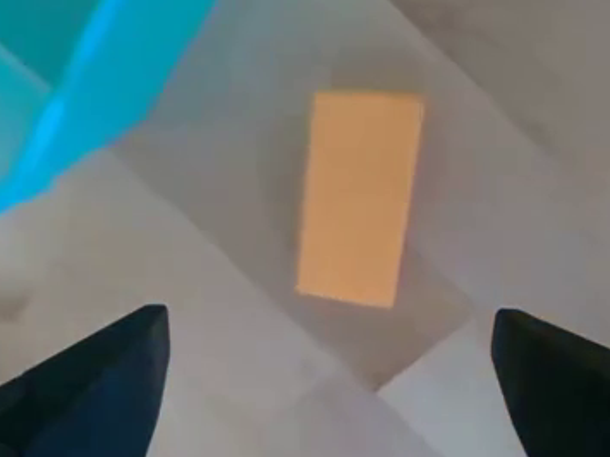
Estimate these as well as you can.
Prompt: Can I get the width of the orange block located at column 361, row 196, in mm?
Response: 31 mm

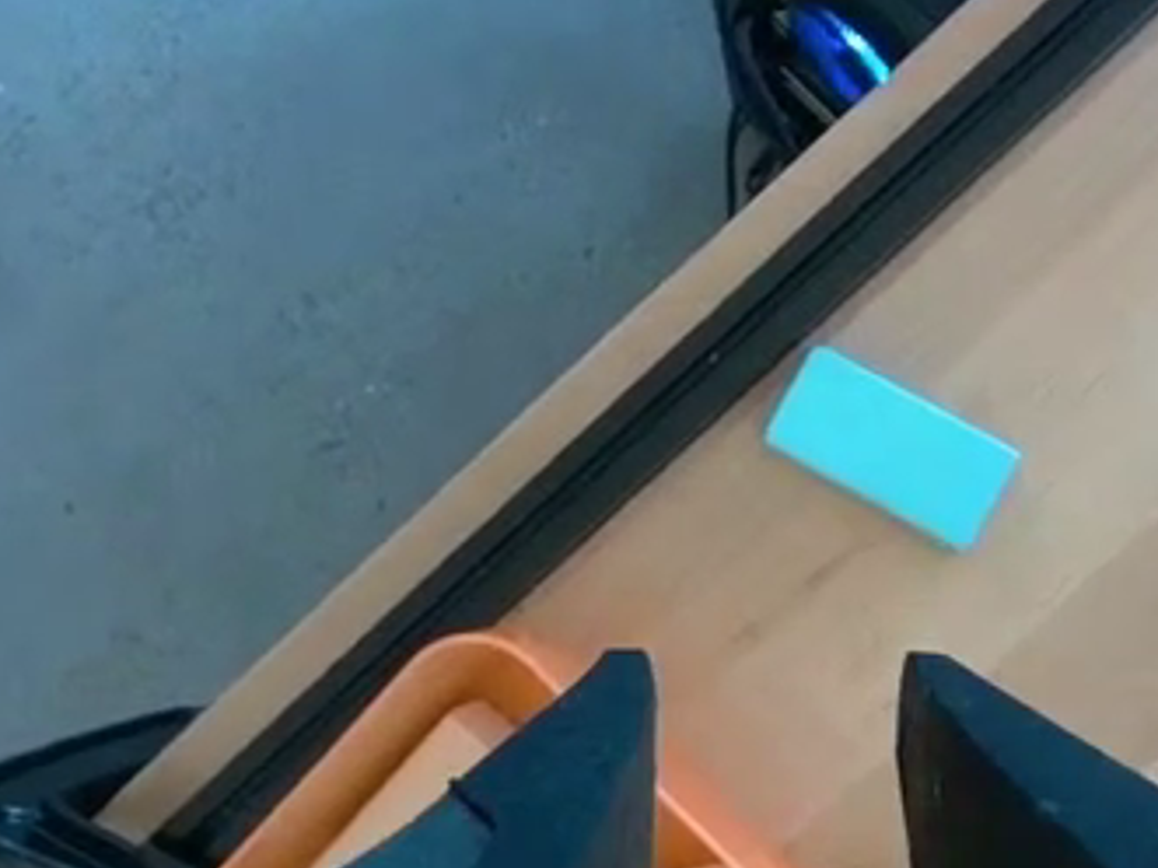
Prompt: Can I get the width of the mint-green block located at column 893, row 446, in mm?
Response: 30 mm

